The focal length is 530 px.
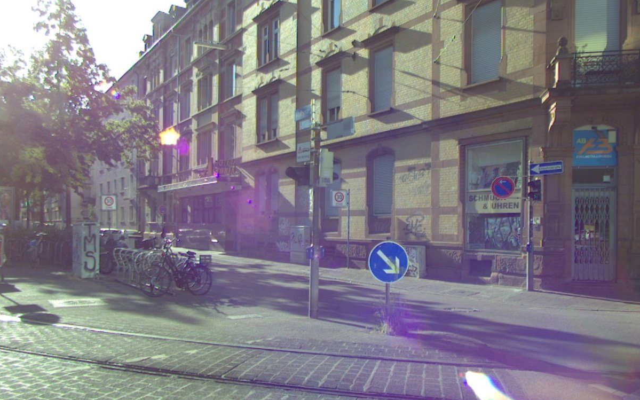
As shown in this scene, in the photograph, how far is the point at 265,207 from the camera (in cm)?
2696

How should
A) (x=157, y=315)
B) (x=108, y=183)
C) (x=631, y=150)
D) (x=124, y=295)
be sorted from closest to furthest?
1. (x=157, y=315)
2. (x=124, y=295)
3. (x=631, y=150)
4. (x=108, y=183)

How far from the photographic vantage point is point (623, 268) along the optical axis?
1394 cm

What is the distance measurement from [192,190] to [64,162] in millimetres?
9562

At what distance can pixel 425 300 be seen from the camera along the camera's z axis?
513 inches

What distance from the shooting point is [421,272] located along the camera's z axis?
17.4 m

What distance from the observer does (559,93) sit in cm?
1342

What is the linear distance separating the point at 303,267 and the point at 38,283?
34.3ft

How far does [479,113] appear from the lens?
15939 millimetres

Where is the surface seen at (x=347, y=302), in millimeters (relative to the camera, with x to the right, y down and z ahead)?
(625, 2307, 12335)

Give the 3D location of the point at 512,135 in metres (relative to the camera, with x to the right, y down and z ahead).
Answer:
(5.30, -1.70, 15.23)

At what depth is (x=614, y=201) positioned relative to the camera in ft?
46.4

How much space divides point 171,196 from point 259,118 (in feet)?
49.3

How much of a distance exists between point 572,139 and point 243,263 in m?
15.2

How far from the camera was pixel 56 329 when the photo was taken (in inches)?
316

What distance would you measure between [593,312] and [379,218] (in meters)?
9.57

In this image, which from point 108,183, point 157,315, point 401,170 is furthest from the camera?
point 108,183

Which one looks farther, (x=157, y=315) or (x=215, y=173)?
(x=215, y=173)

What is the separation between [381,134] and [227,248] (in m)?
14.6

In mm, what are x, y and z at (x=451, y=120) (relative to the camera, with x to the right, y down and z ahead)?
(3980, -2331, 16682)

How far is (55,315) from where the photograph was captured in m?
9.04

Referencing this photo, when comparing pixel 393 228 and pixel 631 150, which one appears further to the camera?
pixel 393 228

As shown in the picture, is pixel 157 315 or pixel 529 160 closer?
pixel 157 315
